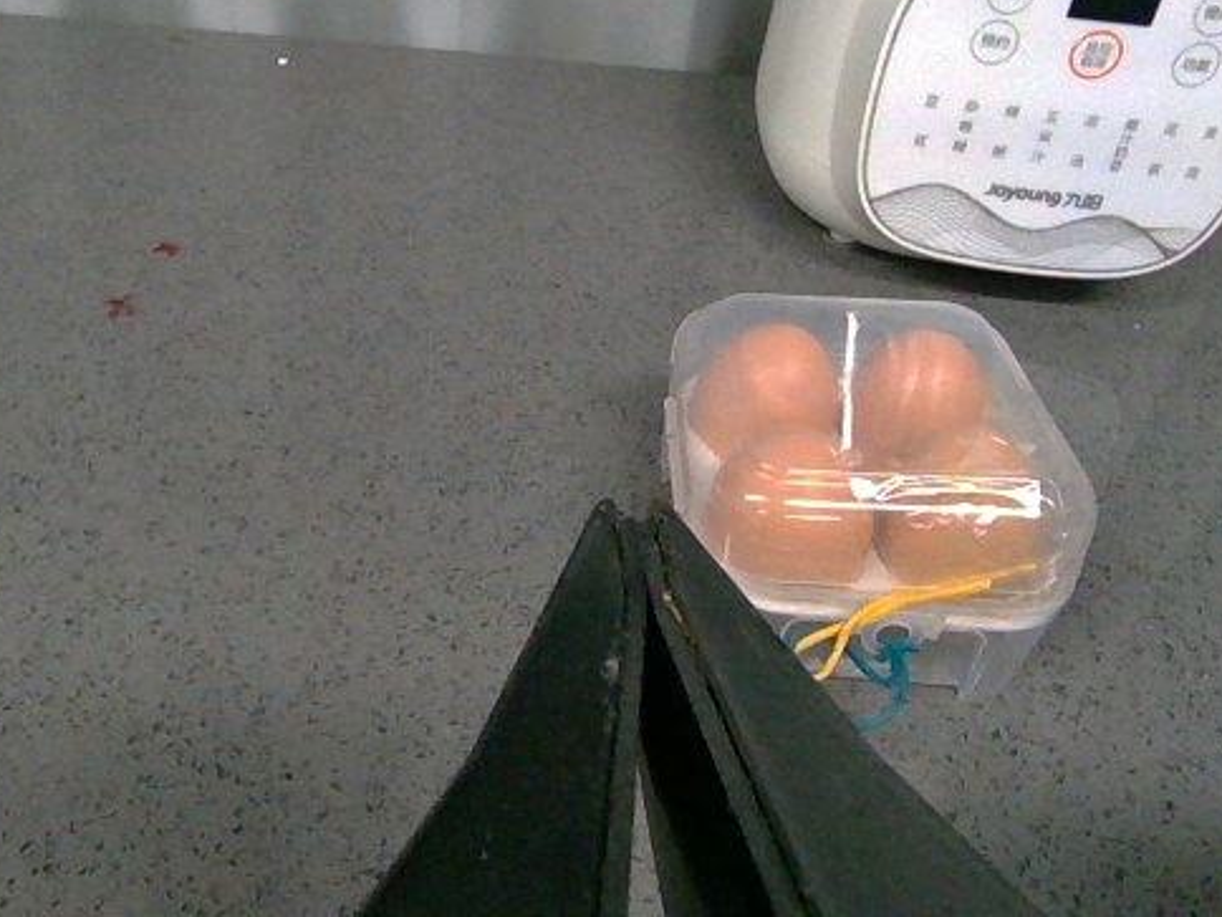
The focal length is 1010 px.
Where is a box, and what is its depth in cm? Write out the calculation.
Pixel: (862, 455)
Edge pixels: (668, 408), (1089, 542)
Apparent span = √((1089 − 668)² + (542 − 408)²) = 442 px
Physical span ≈ 10.7 cm
Depth = focal length × physical span / apparent span = 1010 × 10.7 / 442 = 24.5 cm
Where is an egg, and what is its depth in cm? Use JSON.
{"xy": [771, 380], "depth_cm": 27.6}
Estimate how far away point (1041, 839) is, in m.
0.23
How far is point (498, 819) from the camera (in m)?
0.06
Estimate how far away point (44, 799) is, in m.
0.22
